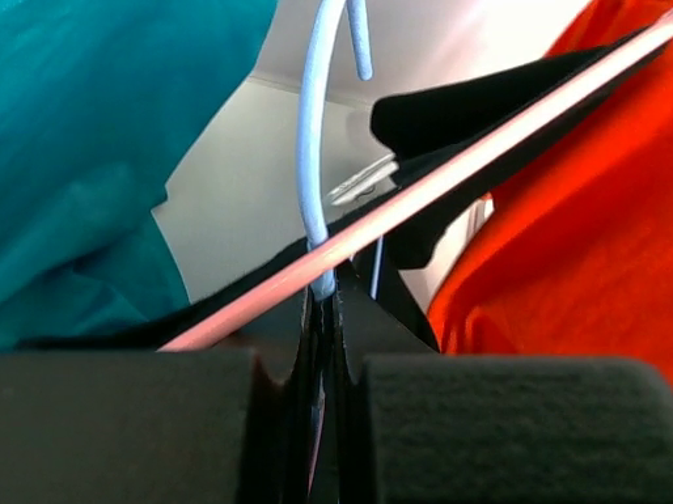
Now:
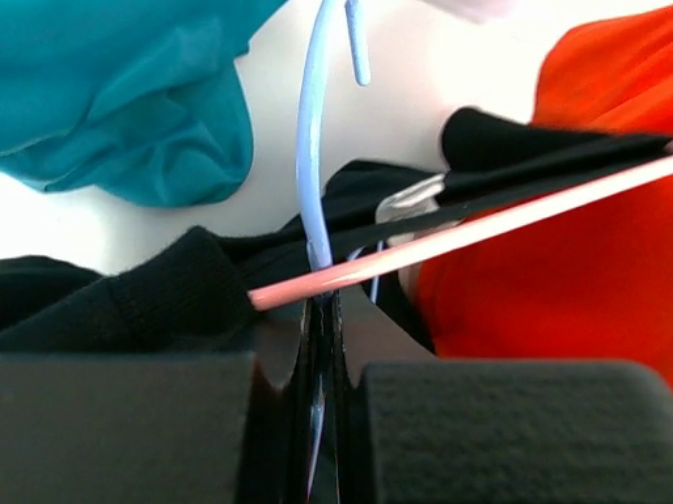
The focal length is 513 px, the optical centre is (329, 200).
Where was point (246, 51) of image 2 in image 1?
[164, 198]
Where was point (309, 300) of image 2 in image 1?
on the gripper
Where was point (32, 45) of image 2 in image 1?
out of view
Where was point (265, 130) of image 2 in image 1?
[202, 282]
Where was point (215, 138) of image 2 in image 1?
[142, 307]
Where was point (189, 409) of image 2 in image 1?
on the gripper
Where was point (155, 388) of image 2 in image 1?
on the gripper
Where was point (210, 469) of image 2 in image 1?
on the gripper
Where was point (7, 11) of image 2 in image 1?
out of view
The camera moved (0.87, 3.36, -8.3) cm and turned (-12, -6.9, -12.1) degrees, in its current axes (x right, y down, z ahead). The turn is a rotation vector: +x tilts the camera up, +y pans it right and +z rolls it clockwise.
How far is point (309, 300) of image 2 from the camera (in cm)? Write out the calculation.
In image 1: it moves with the camera, so can't triangulate
Depth ≈ 10.6 cm
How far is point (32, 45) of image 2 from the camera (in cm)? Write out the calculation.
In image 1: out of view, so can't triangulate
Depth ≈ 28.1 cm
